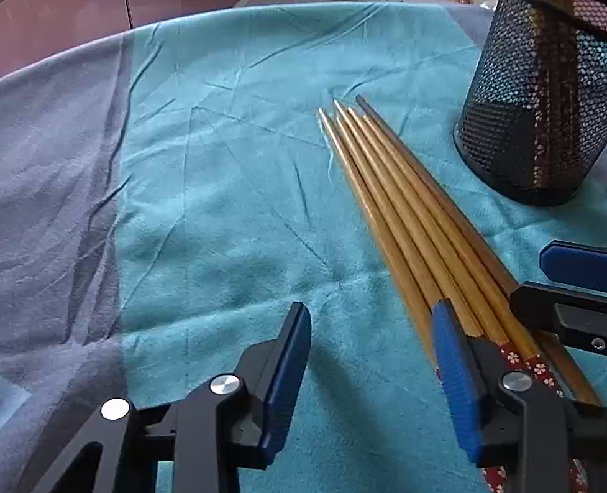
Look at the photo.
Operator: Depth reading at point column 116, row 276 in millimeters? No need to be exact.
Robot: Its depth is about 143 mm.
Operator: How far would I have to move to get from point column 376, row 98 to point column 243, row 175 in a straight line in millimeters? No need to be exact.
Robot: Roughly 93 mm.
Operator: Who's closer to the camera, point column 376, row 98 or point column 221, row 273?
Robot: It's point column 221, row 273.
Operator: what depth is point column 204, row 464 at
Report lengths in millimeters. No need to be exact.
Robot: 58 mm or so.
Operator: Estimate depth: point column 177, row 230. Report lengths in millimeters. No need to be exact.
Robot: Approximately 155 mm.
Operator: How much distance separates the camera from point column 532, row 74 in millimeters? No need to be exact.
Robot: Maybe 121 mm.
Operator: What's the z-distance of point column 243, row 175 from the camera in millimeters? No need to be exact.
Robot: 173 mm.
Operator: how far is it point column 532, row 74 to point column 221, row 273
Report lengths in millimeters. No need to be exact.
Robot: Roughly 147 mm in a straight line.
